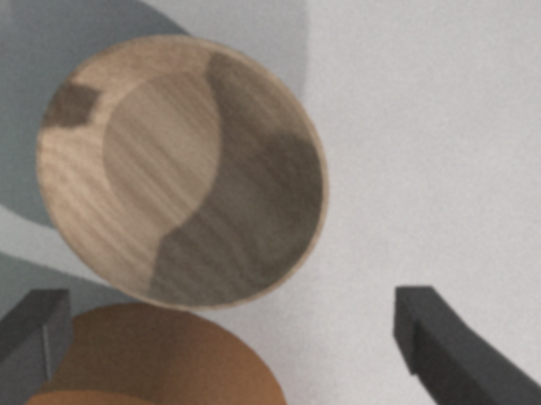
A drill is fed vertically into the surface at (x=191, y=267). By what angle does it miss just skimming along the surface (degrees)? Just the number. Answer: 50
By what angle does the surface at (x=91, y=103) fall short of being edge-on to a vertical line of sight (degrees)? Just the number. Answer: 49
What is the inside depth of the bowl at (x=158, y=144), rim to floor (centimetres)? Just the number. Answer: 2
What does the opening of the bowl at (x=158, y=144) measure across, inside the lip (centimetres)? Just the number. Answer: 9
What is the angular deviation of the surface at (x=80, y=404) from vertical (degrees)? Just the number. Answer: 90
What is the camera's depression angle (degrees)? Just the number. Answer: 63
